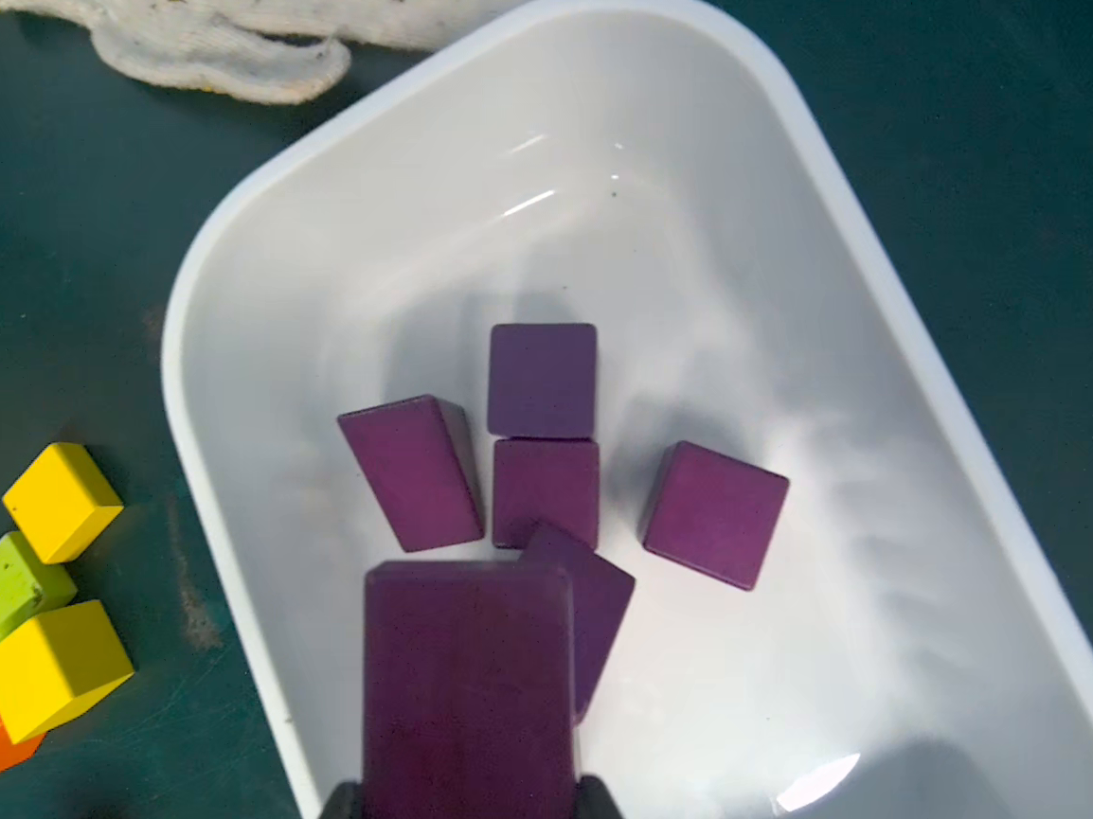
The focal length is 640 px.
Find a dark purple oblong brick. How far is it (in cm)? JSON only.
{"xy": [467, 626], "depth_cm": 8.4}
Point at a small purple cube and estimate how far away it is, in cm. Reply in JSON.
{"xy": [720, 500], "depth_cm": 16.6}
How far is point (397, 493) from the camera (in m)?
0.191
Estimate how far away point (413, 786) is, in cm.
8.2
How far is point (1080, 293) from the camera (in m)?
0.178
